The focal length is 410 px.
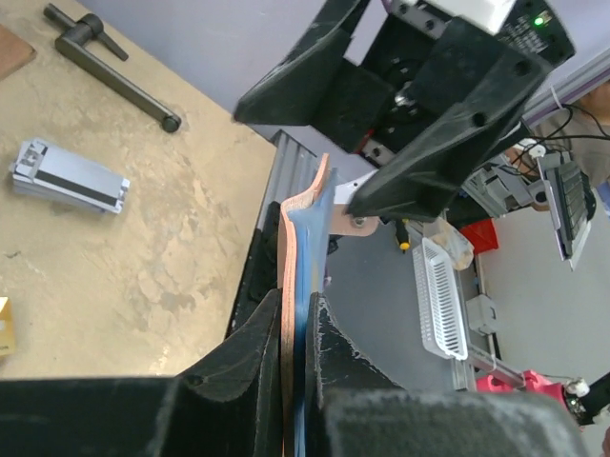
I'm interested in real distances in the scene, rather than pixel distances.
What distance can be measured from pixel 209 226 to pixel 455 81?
0.462 m

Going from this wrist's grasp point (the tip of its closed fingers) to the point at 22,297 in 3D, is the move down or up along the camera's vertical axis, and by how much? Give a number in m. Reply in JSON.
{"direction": "down", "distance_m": 0.044}

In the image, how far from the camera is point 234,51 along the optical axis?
731 mm

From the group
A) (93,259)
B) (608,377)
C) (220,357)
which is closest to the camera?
(220,357)

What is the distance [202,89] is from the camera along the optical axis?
790mm

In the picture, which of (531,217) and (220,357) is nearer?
(220,357)

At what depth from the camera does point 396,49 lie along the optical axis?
247 mm

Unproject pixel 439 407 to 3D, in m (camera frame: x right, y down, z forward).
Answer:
(0.011, 0.014, 0.032)

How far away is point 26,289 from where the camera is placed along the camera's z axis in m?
0.427

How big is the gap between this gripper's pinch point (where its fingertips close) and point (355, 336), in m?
0.583

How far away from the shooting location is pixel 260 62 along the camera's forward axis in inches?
29.11

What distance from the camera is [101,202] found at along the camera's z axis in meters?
0.490

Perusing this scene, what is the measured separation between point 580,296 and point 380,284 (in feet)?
7.092

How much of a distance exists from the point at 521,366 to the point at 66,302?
104.32 inches

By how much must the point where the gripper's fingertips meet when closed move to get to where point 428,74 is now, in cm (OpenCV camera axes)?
(7.3, -11.3, 8.2)

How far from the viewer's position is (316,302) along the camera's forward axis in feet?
0.406

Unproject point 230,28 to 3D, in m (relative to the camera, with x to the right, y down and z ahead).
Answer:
(-0.127, -0.341, 0.701)

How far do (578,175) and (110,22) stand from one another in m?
0.948

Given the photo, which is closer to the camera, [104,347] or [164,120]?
[104,347]

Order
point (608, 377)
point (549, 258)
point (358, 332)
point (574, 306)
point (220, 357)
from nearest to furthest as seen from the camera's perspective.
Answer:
point (220, 357)
point (358, 332)
point (608, 377)
point (574, 306)
point (549, 258)

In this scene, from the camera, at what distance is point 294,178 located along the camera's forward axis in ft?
2.646

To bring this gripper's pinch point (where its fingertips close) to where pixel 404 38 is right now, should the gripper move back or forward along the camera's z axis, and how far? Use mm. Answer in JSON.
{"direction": "forward", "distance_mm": 96}

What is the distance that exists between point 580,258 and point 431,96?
279.3 cm

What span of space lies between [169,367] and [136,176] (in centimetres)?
26.4

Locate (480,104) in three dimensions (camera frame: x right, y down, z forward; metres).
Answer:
(0.086, -0.061, 0.196)

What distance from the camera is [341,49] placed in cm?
23.2
